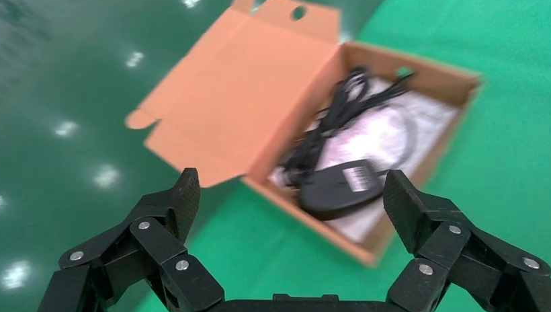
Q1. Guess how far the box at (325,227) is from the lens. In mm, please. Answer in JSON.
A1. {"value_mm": 324}

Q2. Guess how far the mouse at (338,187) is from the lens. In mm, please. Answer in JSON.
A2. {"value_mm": 341}

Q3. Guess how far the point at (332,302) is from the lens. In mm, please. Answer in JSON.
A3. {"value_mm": 72}

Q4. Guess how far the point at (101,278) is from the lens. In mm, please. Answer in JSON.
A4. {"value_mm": 92}

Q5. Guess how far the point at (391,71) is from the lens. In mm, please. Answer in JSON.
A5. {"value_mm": 377}

